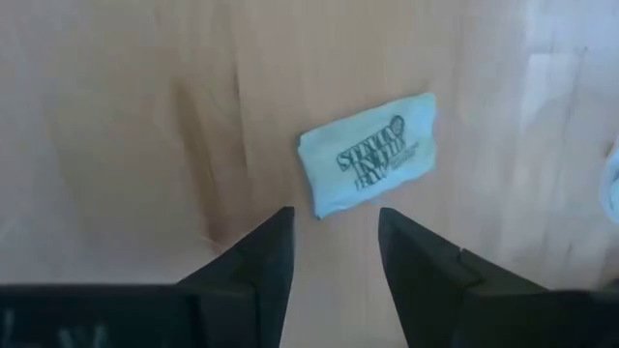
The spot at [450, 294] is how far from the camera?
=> 6.1 cm from the camera.
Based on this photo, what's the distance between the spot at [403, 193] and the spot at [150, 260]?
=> My estimate is 9.8 cm.
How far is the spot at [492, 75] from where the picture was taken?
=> The depth is 14.0 cm.
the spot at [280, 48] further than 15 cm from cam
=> no
